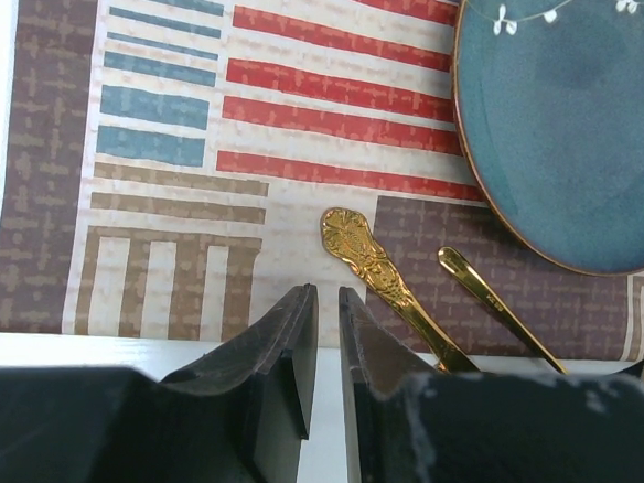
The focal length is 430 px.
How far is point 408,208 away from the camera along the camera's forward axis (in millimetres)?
232

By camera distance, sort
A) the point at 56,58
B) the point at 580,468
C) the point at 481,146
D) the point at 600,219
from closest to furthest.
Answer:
1. the point at 580,468
2. the point at 56,58
3. the point at 481,146
4. the point at 600,219

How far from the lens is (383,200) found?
0.228 metres

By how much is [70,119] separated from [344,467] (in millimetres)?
219

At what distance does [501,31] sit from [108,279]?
0.232 meters

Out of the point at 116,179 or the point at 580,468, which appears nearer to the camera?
the point at 580,468

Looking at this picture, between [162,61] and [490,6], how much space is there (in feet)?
0.537

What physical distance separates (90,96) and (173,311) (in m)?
0.102

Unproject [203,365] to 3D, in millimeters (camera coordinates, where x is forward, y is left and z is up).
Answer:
(81, 22, -23)

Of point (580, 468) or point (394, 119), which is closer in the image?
point (580, 468)

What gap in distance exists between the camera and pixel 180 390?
1.64 inches

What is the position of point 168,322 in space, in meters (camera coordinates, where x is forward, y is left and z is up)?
(0.202, 0.071, -0.038)

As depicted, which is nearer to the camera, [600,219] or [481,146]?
[481,146]

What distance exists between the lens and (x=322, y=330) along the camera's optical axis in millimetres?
225

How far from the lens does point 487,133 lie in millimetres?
222

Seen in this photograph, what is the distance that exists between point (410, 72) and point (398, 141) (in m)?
0.037

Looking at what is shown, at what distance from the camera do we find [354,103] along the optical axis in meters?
0.220

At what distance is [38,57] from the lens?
184 millimetres

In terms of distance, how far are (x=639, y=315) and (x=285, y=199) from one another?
24.9cm

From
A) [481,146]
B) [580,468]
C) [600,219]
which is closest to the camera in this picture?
[580,468]

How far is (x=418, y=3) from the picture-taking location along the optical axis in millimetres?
224

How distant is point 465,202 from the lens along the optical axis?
0.793 ft

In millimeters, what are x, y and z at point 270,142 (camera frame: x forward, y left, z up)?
(211, 25, 48)
